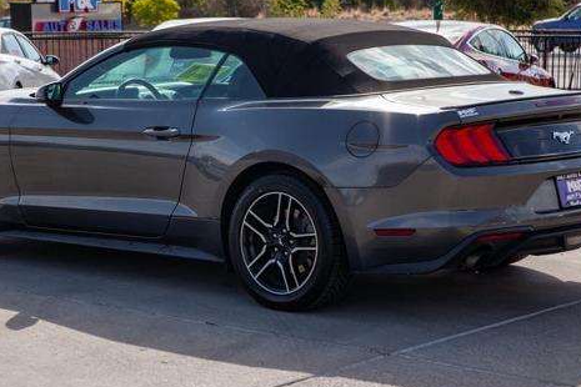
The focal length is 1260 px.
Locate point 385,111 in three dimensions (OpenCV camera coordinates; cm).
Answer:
(47, -41, 630)

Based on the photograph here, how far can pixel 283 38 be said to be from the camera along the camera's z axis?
698 cm

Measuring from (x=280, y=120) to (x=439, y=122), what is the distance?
0.90 metres

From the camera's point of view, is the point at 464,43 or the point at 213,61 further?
the point at 464,43

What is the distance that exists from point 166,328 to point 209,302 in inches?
23.6

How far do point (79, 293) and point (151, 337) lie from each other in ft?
3.66

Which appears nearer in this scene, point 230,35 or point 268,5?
point 230,35

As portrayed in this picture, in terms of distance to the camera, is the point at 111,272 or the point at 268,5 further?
the point at 268,5

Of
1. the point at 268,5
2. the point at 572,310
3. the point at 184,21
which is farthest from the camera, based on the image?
the point at 268,5

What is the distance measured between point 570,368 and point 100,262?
3526 millimetres

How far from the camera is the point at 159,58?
289 inches

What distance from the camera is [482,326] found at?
6.41 metres

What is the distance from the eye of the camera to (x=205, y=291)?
7.27 m

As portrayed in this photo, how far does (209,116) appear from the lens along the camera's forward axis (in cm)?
694

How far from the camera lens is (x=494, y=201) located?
618 cm

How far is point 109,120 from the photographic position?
7.36 meters

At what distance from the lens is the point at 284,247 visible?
260 inches

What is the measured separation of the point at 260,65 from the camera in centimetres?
692

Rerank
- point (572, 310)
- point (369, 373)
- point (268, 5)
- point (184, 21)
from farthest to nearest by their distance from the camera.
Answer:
point (268, 5) → point (184, 21) → point (572, 310) → point (369, 373)

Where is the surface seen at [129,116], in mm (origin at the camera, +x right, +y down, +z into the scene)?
(-932, -444, 7276)

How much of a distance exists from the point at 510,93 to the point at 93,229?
102 inches

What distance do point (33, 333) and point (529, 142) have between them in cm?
267

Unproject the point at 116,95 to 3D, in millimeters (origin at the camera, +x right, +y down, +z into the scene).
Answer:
(-1033, -584, 7486)
